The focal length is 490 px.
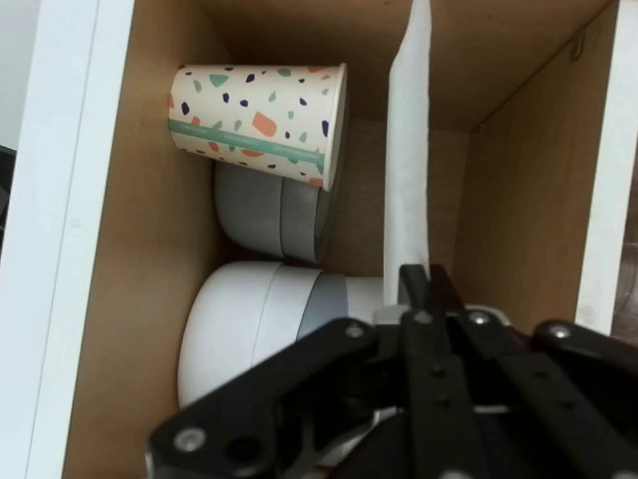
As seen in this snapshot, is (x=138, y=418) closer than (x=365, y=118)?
Yes

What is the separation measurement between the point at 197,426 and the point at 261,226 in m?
0.352

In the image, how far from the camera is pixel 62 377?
0.259 metres

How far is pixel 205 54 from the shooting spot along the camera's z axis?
1.220 feet

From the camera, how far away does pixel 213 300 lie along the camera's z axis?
1.402 feet

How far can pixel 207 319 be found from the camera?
0.418m

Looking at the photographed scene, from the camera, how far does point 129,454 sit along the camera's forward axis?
82mm

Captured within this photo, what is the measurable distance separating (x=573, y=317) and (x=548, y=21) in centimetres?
17.8

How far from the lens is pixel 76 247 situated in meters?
0.260

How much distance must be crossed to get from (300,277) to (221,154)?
0.156 metres

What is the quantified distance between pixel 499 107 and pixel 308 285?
24.8 centimetres

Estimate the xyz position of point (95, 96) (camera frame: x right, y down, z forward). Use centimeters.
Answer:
(-11.8, -7.6, 26.1)

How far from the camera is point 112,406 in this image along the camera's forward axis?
0.997 feet

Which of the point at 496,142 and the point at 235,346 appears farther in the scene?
the point at 496,142

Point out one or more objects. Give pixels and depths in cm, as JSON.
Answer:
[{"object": "grey dish", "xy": [251, 209], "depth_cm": 43.1}, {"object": "spotted cup", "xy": [251, 120], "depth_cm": 31.3}]

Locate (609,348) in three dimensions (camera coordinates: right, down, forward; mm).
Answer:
(66, 25, 110)

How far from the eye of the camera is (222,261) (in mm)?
503

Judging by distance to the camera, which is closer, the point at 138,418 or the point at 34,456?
the point at 34,456
